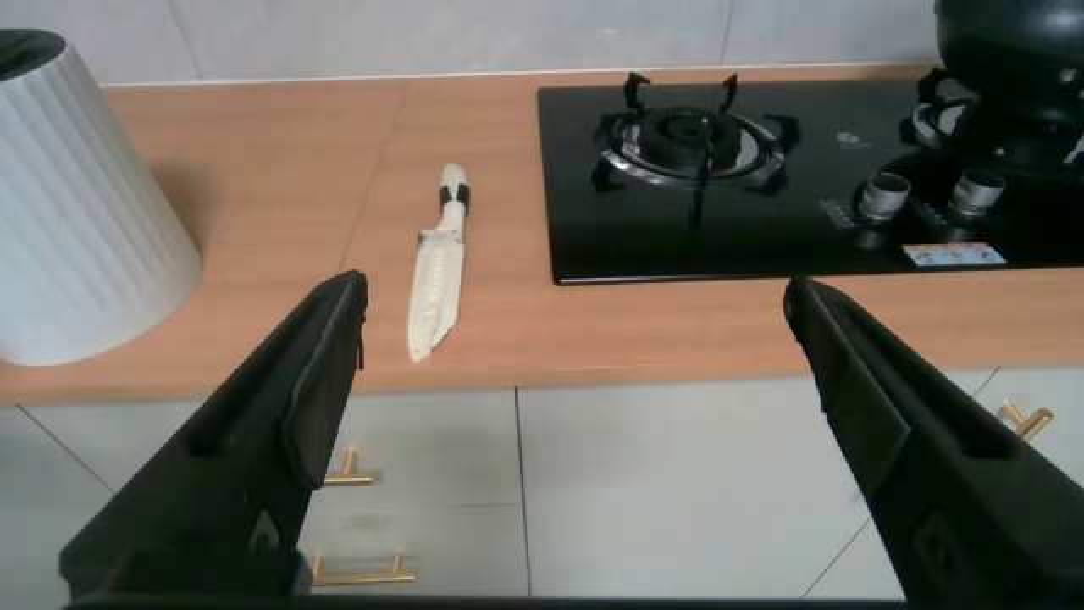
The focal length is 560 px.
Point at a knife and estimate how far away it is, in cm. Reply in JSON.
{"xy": [437, 271], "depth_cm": 47.1}
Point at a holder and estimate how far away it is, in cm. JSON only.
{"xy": [77, 204], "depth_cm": 36.2}
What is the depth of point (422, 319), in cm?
43.9
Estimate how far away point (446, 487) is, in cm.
55.8
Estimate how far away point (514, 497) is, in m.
0.585
